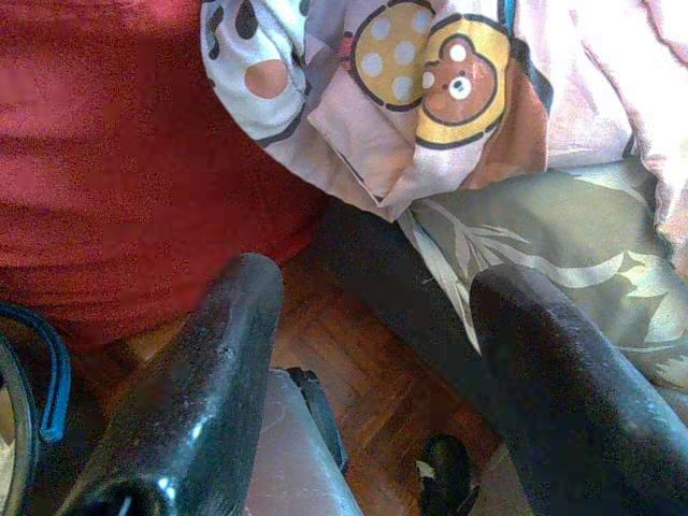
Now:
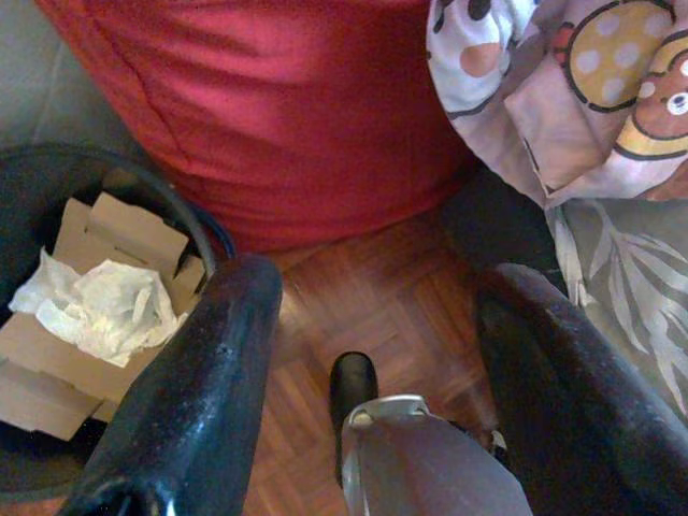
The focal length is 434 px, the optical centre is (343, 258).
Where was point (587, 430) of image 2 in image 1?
on the gripper
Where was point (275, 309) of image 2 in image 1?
on the gripper
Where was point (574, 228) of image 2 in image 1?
[432, 234]
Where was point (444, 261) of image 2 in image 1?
[331, 300]
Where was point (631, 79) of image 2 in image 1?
[415, 74]
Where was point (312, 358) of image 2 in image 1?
hidden
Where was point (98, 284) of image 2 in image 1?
out of view
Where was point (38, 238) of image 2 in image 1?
out of view
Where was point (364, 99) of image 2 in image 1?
[169, 144]
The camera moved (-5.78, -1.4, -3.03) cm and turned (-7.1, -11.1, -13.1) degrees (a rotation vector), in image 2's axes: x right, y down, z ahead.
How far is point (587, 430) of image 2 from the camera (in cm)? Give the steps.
Same point in image 1: it moves with the camera, so can't triangulate
Estimated depth: about 6.0 cm
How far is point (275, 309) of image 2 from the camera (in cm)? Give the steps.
Same point in image 1: it moves with the camera, so can't triangulate
Estimated depth: about 9.0 cm
